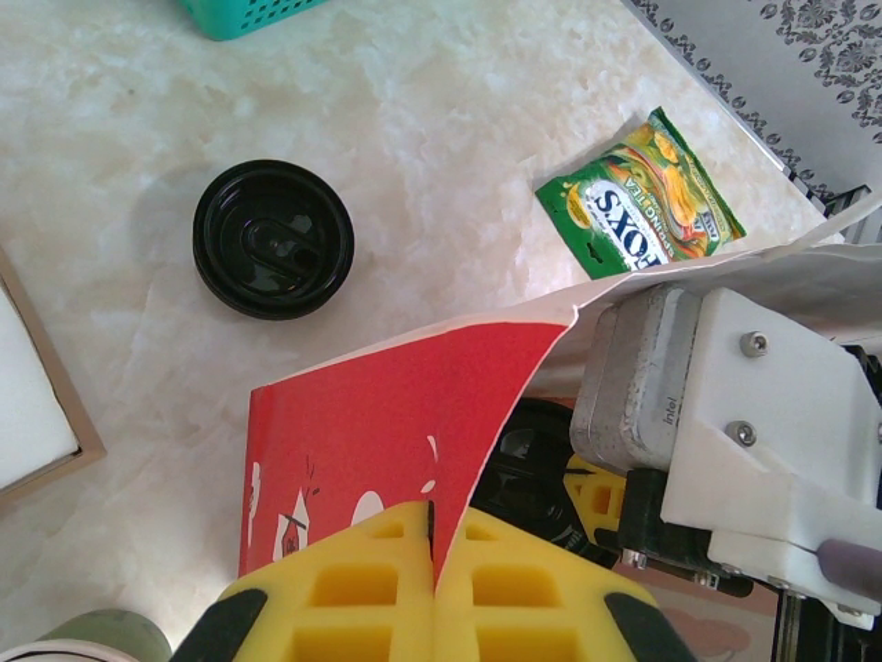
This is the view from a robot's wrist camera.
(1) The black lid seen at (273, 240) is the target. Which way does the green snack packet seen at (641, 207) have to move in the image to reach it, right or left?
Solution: left
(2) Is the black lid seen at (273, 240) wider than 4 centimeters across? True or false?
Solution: True.
